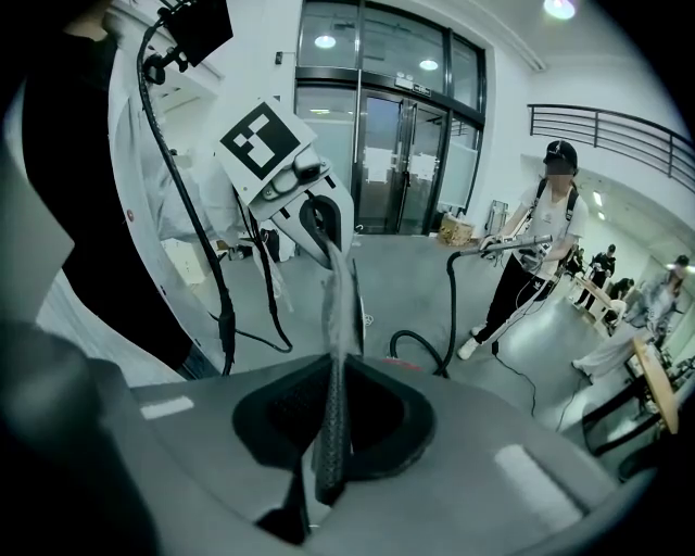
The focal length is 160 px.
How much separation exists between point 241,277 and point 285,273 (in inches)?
23.12

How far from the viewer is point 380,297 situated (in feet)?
5.613

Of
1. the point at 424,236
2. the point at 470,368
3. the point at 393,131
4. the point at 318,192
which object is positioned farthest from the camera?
the point at 424,236

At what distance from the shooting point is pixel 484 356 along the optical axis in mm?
1095

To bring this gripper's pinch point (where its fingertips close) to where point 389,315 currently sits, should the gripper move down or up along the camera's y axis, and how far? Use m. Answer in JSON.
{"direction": "down", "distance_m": 0.344}

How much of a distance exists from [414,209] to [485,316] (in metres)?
2.333

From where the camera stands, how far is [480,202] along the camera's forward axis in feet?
8.877

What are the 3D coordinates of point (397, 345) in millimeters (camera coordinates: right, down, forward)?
(443, 590, 1244)

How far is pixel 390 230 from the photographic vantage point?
3.191 metres

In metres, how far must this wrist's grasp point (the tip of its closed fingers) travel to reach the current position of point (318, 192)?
0.176

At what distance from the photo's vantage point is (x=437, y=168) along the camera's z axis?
255.6 centimetres

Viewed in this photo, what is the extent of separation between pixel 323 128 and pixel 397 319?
2881mm

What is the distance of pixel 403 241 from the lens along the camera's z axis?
2.949m

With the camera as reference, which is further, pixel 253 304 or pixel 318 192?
pixel 253 304

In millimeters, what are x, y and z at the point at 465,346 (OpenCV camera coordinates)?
(1025, 618, 1135)

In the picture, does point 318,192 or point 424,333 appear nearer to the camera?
point 318,192

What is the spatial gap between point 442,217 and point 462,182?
0.870 m

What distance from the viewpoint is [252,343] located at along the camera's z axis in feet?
3.957

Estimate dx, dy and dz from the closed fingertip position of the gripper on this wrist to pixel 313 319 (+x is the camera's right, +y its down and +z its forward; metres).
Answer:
(-0.270, 0.367, 1.348)

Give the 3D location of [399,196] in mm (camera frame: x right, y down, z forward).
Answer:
(1029, -1449, 2810)

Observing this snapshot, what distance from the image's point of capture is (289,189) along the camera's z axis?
16.8 cm

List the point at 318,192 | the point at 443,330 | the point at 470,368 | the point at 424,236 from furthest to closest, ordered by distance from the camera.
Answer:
the point at 424,236 > the point at 443,330 > the point at 470,368 > the point at 318,192

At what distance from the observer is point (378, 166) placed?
8.156ft

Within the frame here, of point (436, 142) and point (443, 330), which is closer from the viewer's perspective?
point (443, 330)

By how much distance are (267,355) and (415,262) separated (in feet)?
7.237

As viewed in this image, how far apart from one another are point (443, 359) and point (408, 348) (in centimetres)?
30.6

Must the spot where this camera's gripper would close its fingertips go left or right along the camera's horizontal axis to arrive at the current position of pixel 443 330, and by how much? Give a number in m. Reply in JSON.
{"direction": "right", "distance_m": 0.938}
